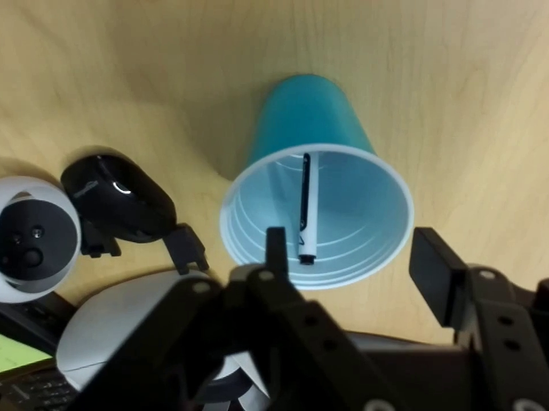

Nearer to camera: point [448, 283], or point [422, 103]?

point [448, 283]

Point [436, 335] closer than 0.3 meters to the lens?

no

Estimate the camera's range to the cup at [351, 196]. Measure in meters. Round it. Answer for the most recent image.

0.26

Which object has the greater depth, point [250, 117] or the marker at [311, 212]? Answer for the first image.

point [250, 117]

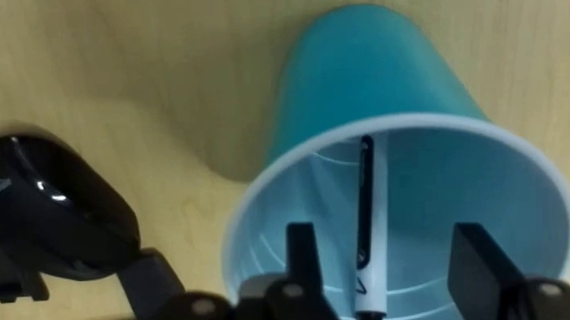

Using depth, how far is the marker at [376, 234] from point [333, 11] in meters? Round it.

0.09

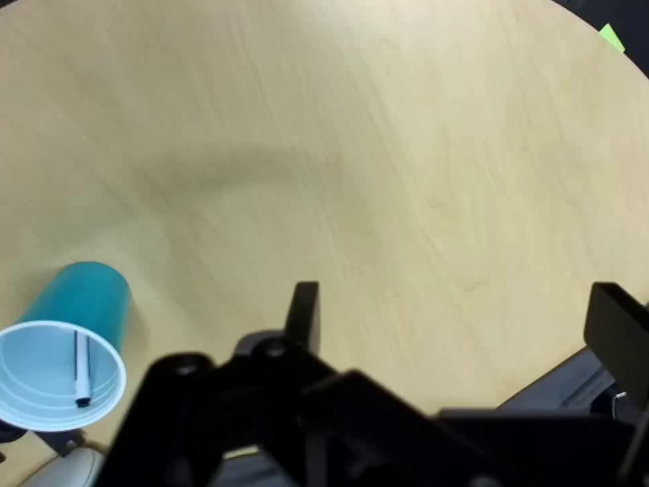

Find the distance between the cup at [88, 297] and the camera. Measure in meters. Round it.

0.40

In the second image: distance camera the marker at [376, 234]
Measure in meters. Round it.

0.21

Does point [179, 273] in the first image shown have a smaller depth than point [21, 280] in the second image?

no

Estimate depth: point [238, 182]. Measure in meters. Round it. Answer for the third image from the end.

0.20

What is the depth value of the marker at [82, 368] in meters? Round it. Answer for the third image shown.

0.40

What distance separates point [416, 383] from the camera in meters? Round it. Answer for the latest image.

0.60

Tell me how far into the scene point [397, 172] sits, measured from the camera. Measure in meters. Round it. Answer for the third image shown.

0.47

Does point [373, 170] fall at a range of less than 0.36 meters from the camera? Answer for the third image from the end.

yes

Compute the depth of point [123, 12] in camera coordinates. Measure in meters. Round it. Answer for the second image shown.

0.25

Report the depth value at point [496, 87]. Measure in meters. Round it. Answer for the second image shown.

0.27

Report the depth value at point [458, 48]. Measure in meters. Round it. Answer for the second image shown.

0.26

